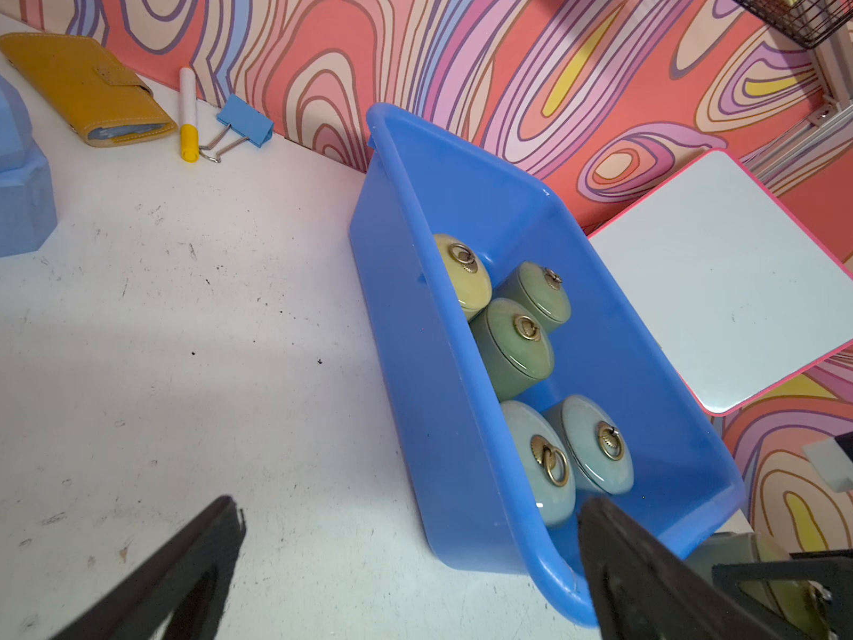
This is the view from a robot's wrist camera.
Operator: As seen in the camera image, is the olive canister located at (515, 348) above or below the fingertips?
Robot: The olive canister located at (515, 348) appears above the fingertips in the camera image.
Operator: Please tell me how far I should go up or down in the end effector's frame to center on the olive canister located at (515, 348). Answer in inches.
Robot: Go 2.8 inches down.
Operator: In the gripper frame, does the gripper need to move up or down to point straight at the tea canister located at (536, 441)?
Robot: Move the gripper down.
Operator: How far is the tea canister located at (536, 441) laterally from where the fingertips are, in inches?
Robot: Probably 3.4 inches right.
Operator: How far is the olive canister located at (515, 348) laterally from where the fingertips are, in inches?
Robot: Probably 3.5 inches right.
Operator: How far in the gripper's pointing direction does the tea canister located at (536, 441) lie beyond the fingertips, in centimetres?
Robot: The tea canister located at (536, 441): 11.8 centimetres.
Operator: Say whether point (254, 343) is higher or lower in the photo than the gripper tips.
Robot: In the photo, point (254, 343) appears higher than the gripper tips.
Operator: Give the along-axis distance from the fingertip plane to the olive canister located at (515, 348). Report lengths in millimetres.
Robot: About 196 millimetres, forward only.
